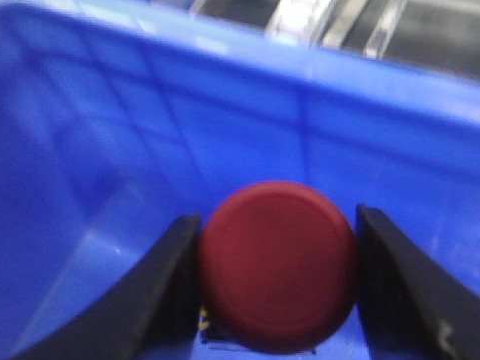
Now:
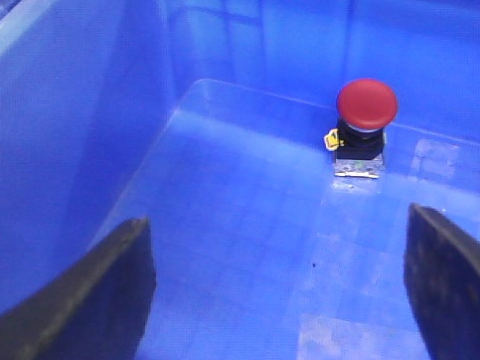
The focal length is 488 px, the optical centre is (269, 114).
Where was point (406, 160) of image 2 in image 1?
hidden
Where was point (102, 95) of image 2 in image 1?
out of view
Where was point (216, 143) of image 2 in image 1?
hidden
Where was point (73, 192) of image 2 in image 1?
out of view
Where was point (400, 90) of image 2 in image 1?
hidden
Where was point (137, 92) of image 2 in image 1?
[9, 248]
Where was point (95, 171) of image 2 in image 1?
out of view
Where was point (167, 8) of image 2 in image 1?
[49, 125]
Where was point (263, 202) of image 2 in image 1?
out of view
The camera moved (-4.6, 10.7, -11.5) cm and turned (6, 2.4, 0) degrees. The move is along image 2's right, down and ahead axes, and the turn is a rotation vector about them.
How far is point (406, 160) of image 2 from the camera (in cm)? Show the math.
Match in image 1: hidden, so can't triangulate
Depth by eye ≈ 36.6 cm
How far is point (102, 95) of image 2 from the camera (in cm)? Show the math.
Match in image 1: out of view, so can't triangulate
Depth by eye ≈ 30.7 cm
